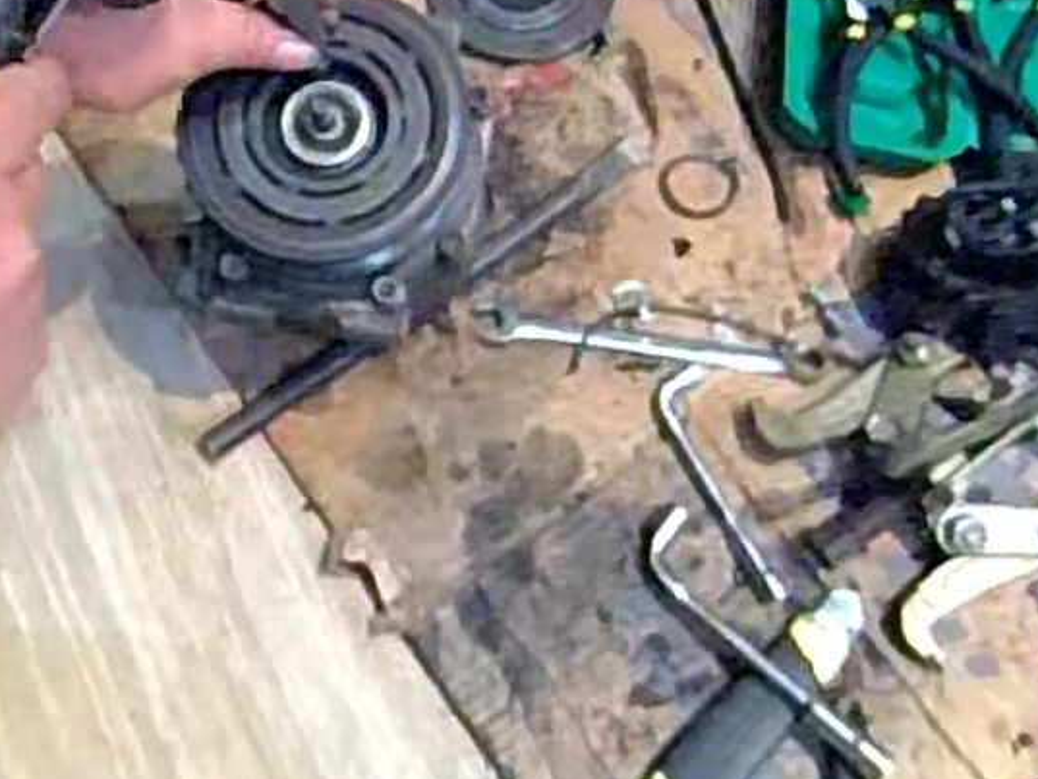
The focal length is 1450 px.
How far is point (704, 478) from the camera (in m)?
0.686
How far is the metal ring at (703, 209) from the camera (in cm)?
78.3
